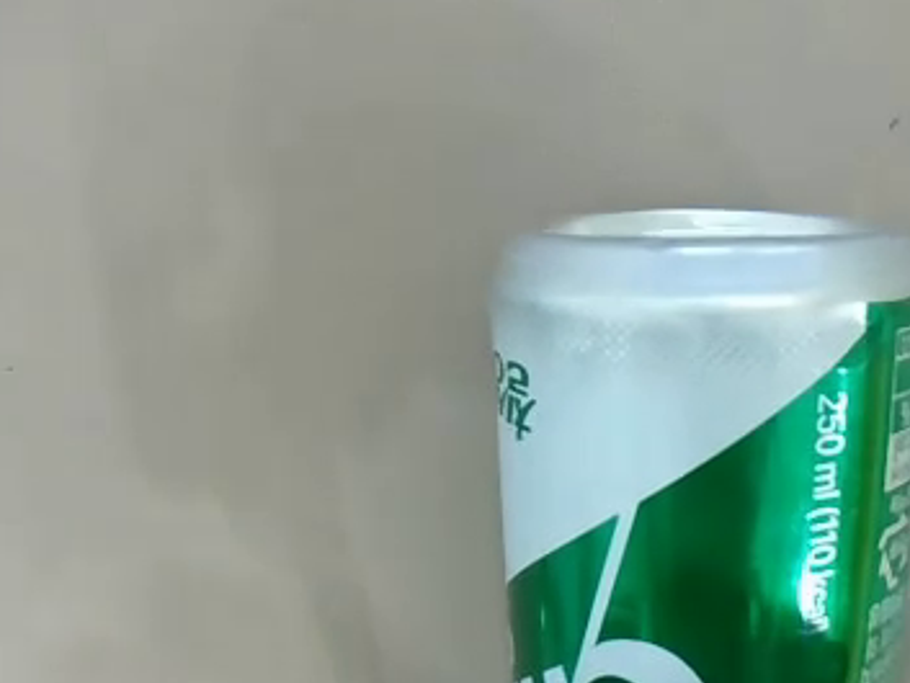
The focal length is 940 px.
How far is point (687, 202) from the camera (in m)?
0.13
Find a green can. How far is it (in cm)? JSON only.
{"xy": [717, 372], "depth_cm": 8.7}
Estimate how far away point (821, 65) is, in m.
0.12
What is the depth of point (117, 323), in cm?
15.6
